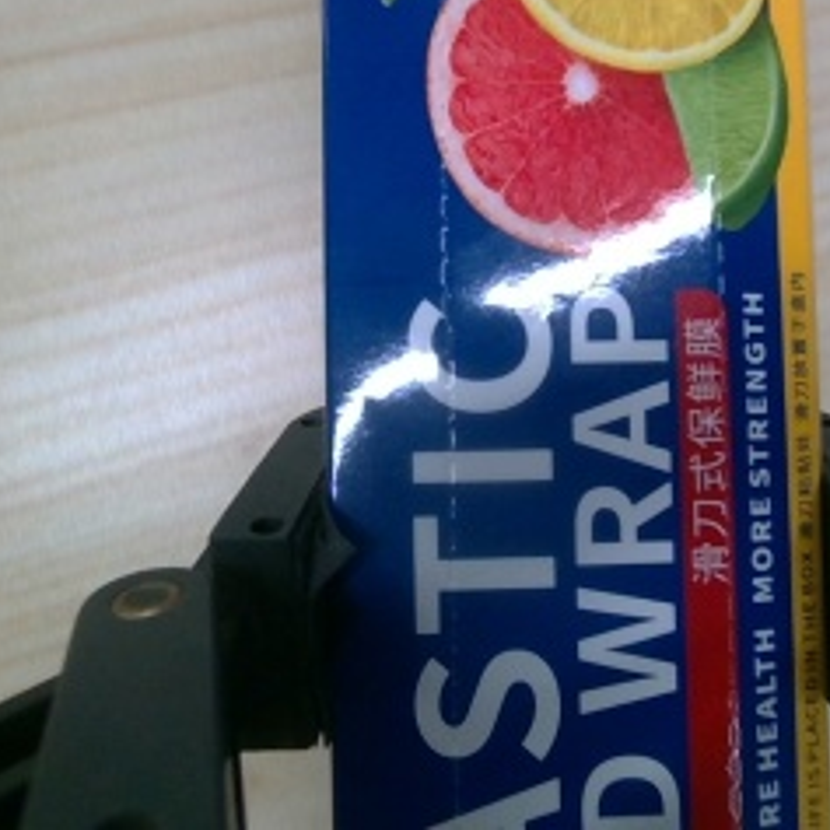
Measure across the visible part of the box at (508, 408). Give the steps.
Actual size ~ 5.3 cm
Endpoints: (332, 411), (819, 404)
Size in the image = sqrt((819 - 332)**2 + (411 - 404)**2) = 487 px
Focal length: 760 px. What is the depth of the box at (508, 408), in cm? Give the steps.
Distance = focal length * actual size / size in the image = 760 * 5.3 / 487 = 8.3 cm
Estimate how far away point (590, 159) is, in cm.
8.3
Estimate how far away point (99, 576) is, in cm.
11.7
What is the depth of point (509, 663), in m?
0.079
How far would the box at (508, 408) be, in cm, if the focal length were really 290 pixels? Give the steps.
Distance = focal length * actual size / size in the image = 290 * 5.3 / 487 = 3.2 cm
